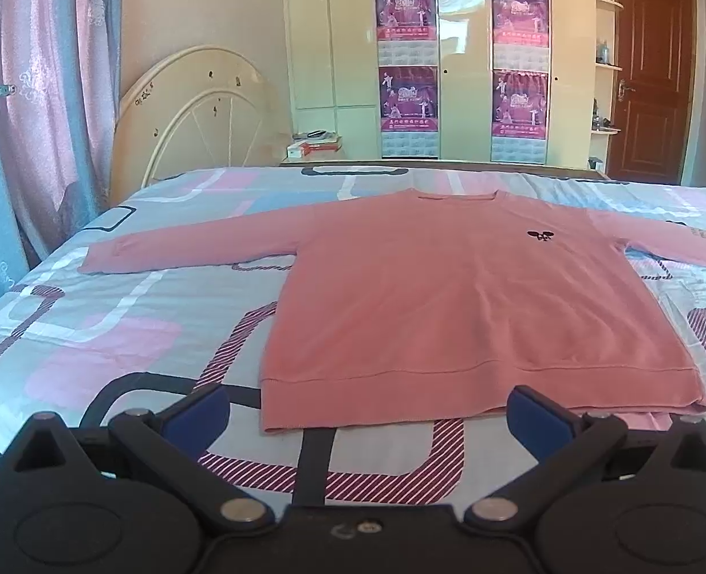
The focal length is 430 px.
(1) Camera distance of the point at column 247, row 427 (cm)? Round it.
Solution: About 38 cm.
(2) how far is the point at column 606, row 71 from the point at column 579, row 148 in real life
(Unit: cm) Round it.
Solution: About 79 cm.
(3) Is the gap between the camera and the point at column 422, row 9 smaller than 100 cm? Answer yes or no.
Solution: No.
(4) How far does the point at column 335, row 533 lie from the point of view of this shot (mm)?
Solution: About 56 mm.
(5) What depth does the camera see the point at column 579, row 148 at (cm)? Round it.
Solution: About 275 cm.
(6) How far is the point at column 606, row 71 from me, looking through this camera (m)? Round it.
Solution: About 2.67 m.
